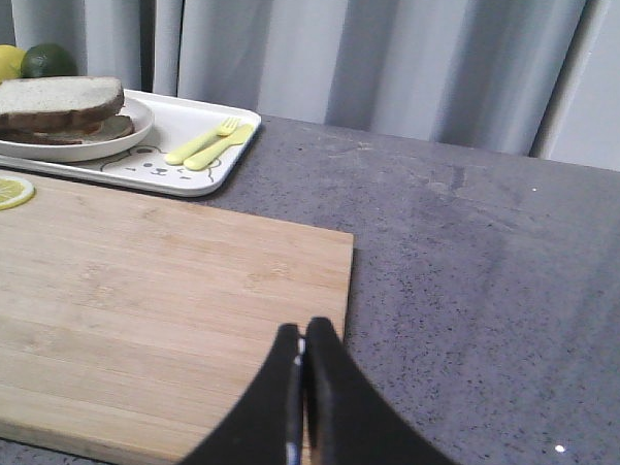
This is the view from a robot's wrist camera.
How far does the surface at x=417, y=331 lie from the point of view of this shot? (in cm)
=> About 36.7 centimeters.
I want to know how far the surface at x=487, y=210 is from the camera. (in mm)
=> About 559 millimeters.
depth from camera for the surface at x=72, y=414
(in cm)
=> About 25.3 centimeters.
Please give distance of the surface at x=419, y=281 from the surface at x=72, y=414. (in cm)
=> About 27.2 centimeters.
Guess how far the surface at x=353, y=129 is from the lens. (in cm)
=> About 77.7 centimeters.
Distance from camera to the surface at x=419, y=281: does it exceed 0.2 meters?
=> Yes.
